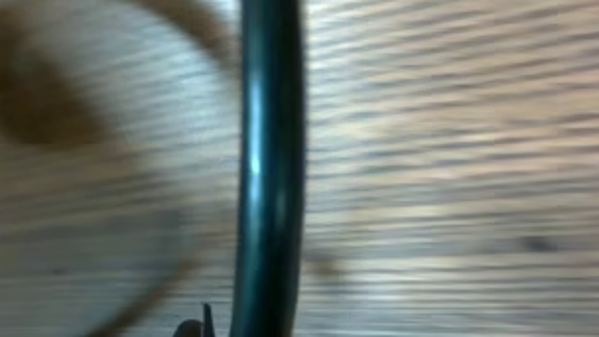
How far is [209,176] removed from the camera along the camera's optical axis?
14.9 centimetres

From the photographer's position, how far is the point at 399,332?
140 millimetres

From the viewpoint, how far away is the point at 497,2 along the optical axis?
0.377 feet

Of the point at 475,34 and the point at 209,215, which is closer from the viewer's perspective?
the point at 475,34

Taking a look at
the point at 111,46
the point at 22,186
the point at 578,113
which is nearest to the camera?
the point at 578,113

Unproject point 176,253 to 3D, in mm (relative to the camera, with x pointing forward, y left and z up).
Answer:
(159, 31, -21)

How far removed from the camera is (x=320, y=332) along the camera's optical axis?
0.148 meters

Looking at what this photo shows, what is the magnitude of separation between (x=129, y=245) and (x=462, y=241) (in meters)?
0.084

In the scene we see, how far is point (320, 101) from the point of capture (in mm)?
133

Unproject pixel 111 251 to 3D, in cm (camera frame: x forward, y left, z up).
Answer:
(16.8, 5.0, -2.2)

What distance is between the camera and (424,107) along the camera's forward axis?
0.410 feet

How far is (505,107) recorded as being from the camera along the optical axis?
0.391 feet

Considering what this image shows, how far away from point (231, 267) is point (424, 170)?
0.053 meters

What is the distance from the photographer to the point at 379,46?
125 millimetres

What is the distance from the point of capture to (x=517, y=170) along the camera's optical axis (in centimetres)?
12.2

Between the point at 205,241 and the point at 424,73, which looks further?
the point at 205,241

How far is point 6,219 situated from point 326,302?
0.099 m

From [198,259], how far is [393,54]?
0.070m

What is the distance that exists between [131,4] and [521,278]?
0.334 ft

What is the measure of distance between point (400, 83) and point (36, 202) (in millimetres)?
109

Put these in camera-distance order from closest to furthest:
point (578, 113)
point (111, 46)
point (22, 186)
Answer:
point (578, 113) < point (111, 46) < point (22, 186)

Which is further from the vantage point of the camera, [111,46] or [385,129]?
[111,46]

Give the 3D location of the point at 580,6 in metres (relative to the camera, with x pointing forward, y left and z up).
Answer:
(0.110, -0.047, 0.027)
